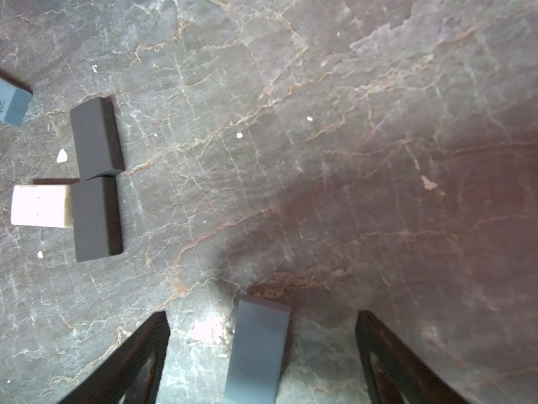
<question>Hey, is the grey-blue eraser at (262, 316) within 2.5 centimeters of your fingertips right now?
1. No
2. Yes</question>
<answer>2</answer>
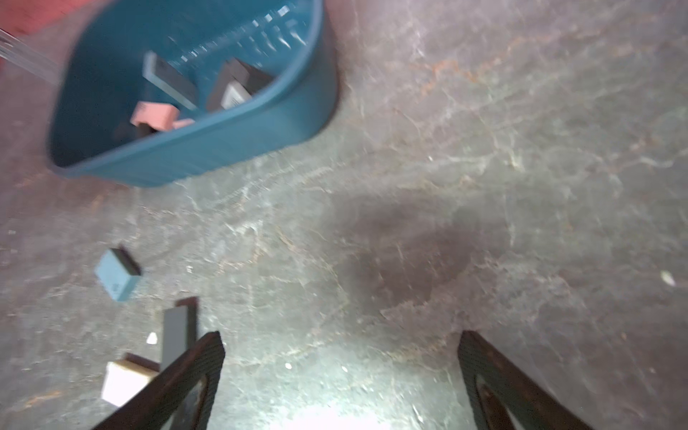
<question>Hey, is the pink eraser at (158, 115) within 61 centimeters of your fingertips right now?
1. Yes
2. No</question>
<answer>1</answer>
